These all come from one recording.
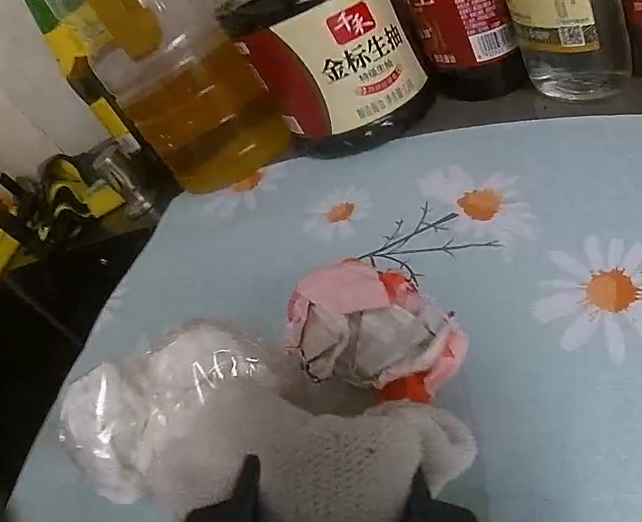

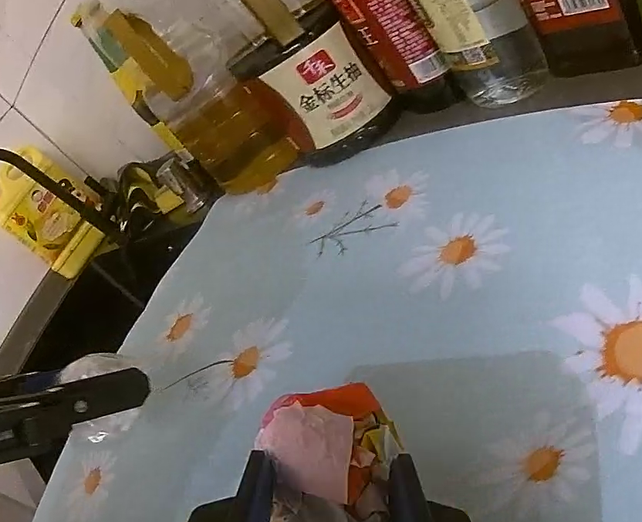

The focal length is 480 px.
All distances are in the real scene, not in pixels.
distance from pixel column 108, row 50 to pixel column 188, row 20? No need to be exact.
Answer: About 14 centimeters.
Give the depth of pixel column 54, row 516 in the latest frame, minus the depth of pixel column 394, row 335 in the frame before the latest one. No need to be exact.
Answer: 16 centimeters.
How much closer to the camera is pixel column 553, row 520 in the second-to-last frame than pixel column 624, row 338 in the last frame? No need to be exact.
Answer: 4 centimeters.
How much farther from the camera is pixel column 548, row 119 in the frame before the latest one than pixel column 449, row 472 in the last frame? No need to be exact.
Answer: 8 centimeters.
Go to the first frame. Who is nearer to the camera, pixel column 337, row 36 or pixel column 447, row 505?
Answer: Pixel column 447, row 505.
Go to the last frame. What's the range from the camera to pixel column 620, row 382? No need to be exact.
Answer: About 13 centimeters.
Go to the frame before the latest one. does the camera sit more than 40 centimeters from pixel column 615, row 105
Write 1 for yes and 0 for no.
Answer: 0
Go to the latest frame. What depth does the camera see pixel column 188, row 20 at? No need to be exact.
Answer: About 36 centimeters.
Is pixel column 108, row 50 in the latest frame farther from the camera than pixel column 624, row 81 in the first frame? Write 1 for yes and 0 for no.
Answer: 1
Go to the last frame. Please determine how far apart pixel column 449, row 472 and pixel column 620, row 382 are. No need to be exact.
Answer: About 7 centimeters.
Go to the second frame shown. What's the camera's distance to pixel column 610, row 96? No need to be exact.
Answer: About 24 centimeters.
